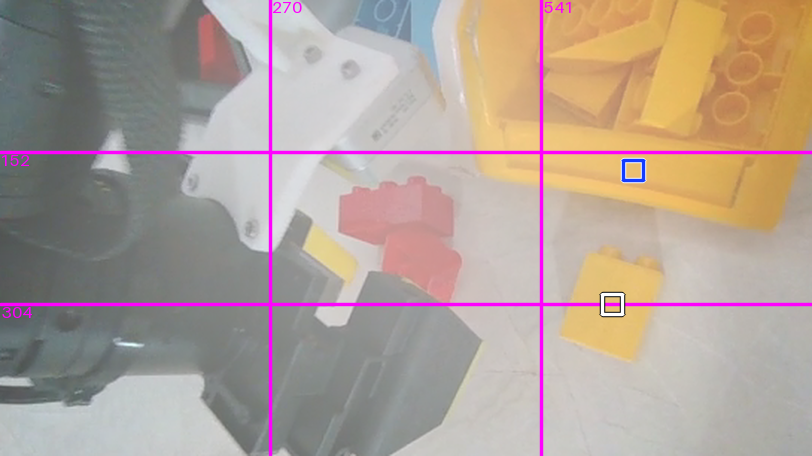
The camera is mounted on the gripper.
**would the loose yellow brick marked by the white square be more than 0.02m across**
yes

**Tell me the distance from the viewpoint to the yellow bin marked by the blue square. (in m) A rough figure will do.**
around 0.22m

